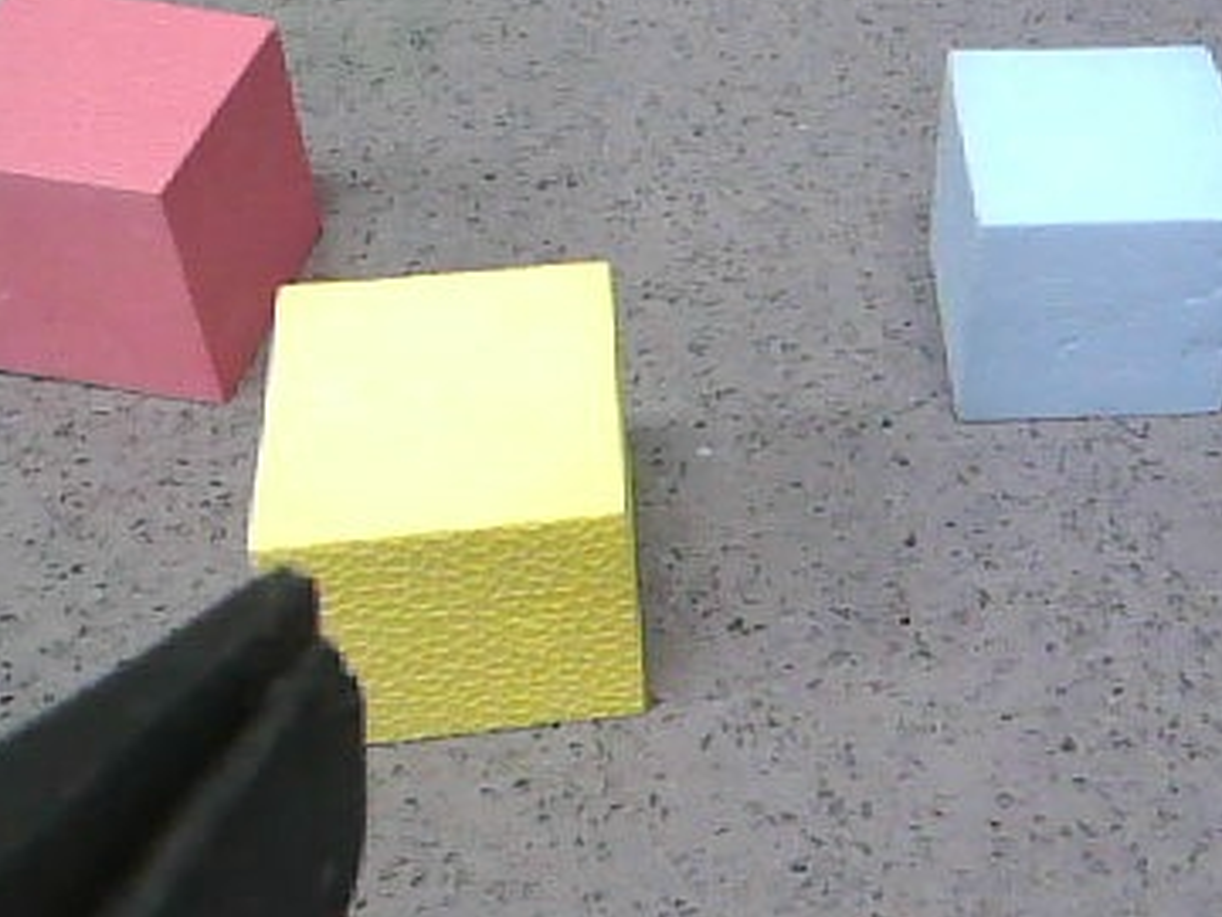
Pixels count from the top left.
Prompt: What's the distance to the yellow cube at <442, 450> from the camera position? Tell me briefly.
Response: The camera sees the yellow cube at <442, 450> at a depth of 11.1 inches.

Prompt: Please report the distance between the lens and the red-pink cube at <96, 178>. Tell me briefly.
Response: In this image, the depth of the red-pink cube at <96, 178> is roughly 12.8 inches.

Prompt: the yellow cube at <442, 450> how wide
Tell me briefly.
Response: The real-world width of the yellow cube at <442, 450> is close to 2.4 inches.

